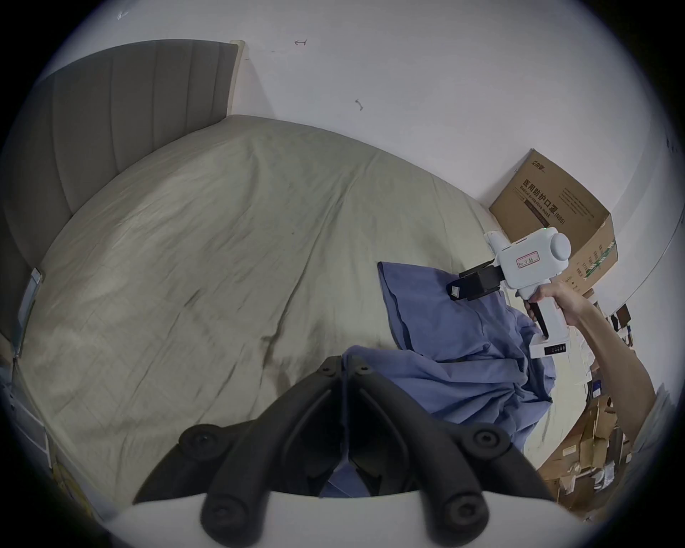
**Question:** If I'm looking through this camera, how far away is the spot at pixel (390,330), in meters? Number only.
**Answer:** 0.249

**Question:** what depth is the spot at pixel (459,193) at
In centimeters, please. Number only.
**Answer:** 84.8

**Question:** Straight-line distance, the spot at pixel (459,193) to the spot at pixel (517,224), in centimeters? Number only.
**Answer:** 35.9

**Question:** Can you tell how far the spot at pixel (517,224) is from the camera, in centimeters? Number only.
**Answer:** 77.0

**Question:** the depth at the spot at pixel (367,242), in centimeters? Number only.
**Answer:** 33.9

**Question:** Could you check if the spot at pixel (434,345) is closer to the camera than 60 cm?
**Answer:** yes

